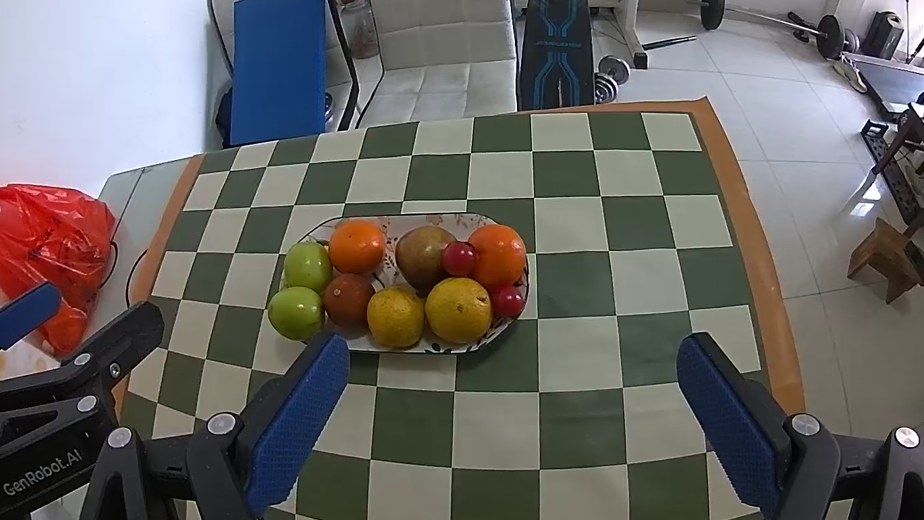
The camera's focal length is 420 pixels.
Q1. I want to know how far the lemon at pixel (x=459, y=306) is from the camera.
A1. That's 351 millimeters.

Q2. How far should the jaws open to grab the lemon at pixel (x=459, y=306)?
A2. Best guess: 59 millimeters.

Q3. Looking at this photo, what's the depth of the dark red fruit at pixel (x=459, y=258)?
A3. Around 376 millimeters.

